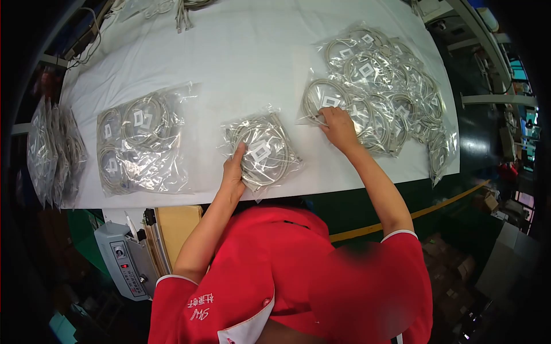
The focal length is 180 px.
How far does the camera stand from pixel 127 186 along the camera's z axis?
14.73 inches

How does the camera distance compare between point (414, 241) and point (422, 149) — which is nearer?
point (414, 241)

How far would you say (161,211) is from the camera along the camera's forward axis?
48.6cm

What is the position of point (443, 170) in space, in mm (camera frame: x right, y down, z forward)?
(743, -42, 522)

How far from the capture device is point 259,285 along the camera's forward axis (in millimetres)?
167

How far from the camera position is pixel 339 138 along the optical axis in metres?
0.37

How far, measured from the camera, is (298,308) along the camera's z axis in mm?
146

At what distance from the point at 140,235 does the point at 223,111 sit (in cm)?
43.4

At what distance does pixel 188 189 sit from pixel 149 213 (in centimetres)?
22.4

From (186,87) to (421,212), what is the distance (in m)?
1.69

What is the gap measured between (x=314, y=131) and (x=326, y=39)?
30.3 cm

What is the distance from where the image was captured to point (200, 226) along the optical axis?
326 mm

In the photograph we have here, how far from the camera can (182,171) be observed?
378 millimetres

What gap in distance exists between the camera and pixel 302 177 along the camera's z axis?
18.91 inches

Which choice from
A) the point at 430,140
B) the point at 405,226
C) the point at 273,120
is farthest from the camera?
the point at 430,140

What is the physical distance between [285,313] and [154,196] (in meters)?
0.47

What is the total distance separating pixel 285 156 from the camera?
40.2 centimetres

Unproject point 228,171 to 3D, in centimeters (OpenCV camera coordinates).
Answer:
(-10.7, -1.7, 37.6)

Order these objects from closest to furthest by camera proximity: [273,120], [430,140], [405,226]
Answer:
[405,226], [273,120], [430,140]

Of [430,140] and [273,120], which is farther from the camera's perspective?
[430,140]

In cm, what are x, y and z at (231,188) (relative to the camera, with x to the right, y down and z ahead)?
(-9.7, 1.9, 36.7)

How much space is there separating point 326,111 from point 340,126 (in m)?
0.05
